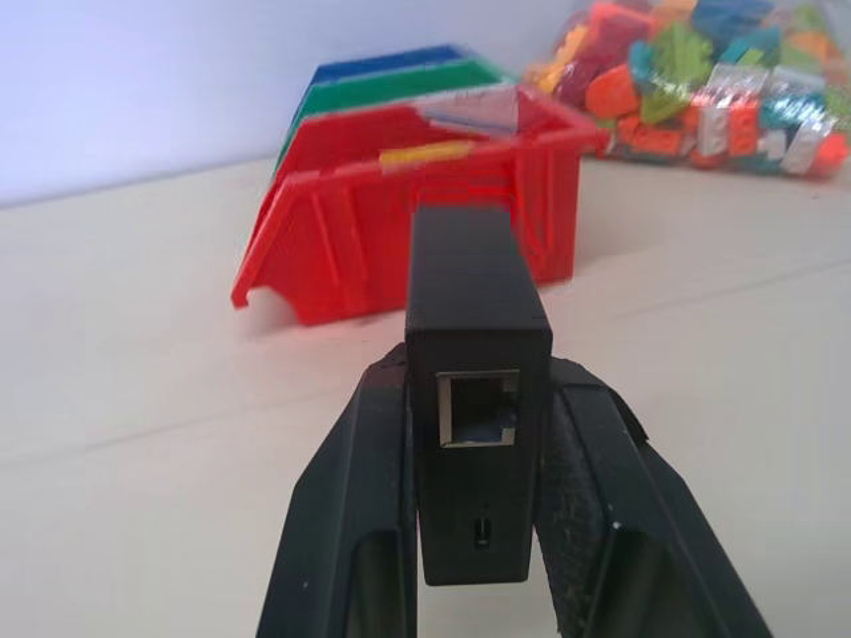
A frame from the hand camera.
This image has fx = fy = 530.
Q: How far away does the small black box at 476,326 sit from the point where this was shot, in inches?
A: Around 2.8 in.
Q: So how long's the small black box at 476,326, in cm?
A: It's 7.1 cm long.
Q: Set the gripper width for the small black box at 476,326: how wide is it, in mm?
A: Somewhere near 19 mm.
